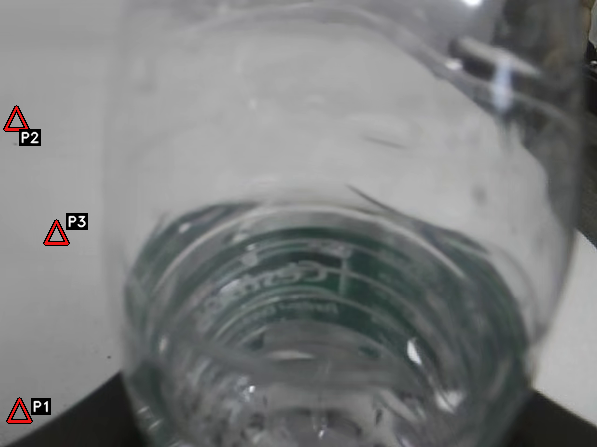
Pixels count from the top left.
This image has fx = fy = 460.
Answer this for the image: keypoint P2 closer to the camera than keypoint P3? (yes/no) no
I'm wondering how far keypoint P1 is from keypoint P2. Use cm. about 16.6 cm
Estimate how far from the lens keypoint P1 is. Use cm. about 14.4 cm
